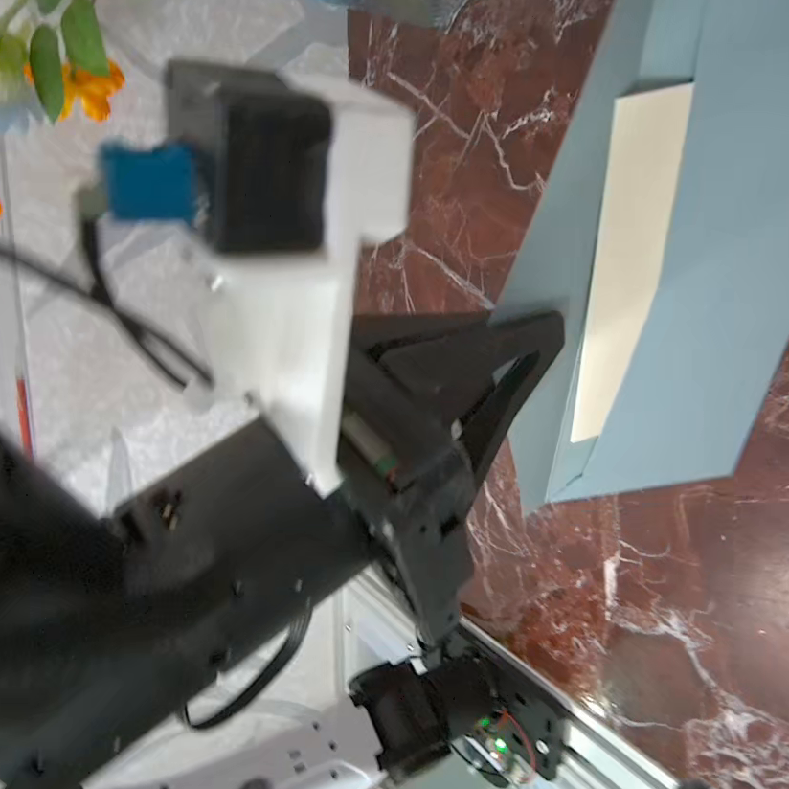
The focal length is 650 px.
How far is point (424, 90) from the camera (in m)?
0.569
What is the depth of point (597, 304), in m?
0.233
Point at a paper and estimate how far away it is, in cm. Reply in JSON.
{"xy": [652, 116], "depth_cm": 19.5}
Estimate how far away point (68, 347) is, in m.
0.621
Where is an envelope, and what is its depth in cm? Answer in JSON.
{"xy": [779, 20], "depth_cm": 20.7}
